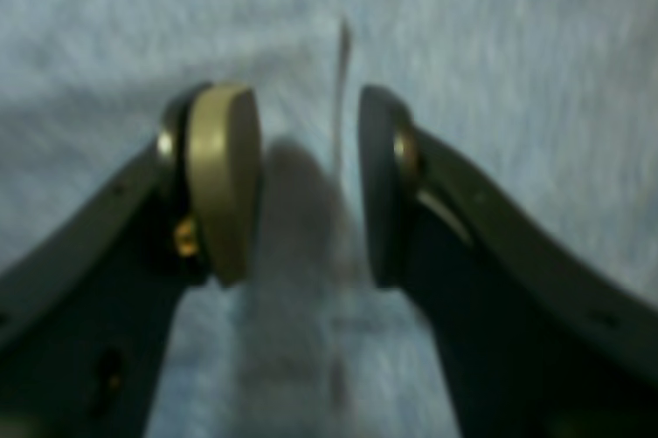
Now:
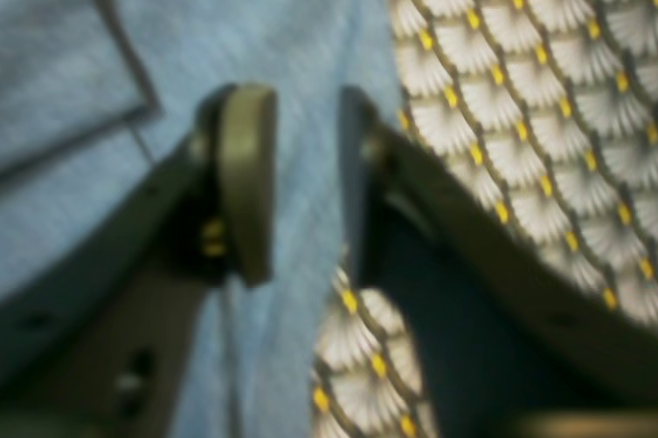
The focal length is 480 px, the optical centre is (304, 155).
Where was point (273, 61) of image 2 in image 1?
[630, 69]
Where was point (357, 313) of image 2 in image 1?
out of view
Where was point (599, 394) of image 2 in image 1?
on the gripper
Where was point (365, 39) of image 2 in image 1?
out of view
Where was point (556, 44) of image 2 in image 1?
out of view
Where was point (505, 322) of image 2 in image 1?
on the gripper
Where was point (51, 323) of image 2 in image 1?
on the gripper
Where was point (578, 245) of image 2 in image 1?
out of view
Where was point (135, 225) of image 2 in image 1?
on the gripper
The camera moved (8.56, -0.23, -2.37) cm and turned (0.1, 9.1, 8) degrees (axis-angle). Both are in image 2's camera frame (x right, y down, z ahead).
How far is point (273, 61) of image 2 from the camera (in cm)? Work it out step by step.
In image 1: (630, 69)
Lens distortion: small
Corrected for the turn = (630, 69) rotated by (-0.1, -9.1, -8) degrees = (516, 41)
Disparity in x = 516 - 273 = 243 px
Pixels from centre = 516 - 304 = 212 px
Depth = (focal length × move right - pixels from centre × move ahead) / disparity = (480 × 8.56 - 212 × (-2.37)) / 243 = (4108.8 - (-502.44)) / 243 = 4611.24 / 243 = 19.0 cm
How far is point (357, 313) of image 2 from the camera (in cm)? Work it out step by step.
In image 1: out of view, so can't triangulate
Estimated depth ≈ 19.0 cm
